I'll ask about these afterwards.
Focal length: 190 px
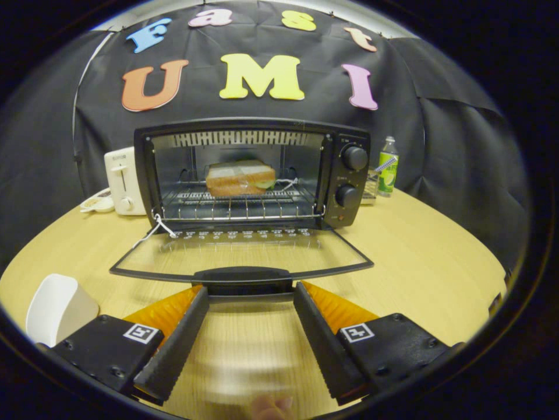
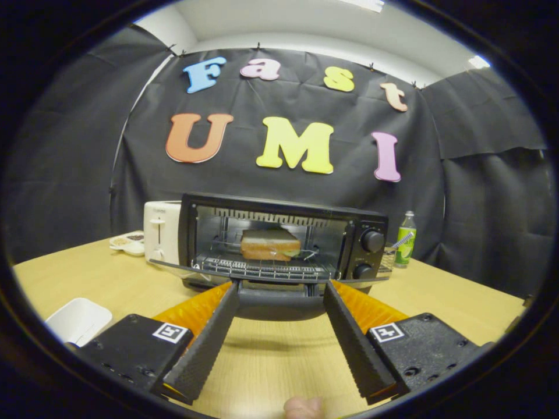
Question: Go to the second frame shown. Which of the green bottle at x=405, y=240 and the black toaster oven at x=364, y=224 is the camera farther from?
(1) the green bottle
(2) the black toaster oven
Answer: (1)

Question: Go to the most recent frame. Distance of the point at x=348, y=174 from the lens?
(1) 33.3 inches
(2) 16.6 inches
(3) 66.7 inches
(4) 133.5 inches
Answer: (1)

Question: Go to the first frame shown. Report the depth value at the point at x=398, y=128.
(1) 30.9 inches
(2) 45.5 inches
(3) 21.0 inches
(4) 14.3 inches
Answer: (1)

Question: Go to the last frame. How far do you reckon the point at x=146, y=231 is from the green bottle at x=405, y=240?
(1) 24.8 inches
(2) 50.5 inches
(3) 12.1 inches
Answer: (1)

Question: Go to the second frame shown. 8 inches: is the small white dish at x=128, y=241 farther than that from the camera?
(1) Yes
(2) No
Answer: (1)

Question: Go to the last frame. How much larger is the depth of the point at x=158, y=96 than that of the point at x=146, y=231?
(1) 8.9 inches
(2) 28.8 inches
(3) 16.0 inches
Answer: (3)

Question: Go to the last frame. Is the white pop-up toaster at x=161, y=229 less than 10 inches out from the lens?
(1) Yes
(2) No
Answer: (2)

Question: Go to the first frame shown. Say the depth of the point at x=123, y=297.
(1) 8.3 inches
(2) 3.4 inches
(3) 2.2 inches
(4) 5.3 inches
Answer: (4)

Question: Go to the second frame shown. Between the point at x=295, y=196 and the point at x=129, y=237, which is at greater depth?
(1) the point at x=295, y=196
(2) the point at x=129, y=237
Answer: (1)

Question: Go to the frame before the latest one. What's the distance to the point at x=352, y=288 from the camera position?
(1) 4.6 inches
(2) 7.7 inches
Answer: (2)

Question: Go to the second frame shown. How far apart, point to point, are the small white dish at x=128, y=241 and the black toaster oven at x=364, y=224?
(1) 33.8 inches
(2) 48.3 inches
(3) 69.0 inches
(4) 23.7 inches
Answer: (4)

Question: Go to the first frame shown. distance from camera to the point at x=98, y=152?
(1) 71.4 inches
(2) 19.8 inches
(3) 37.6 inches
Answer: (2)

